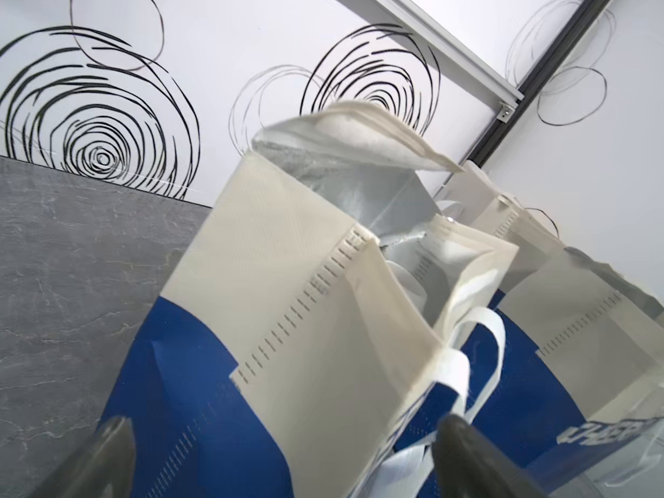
Q1. Are my finger tips less than 3 centimeters off from the bag near [288, 290]?
A1. nope

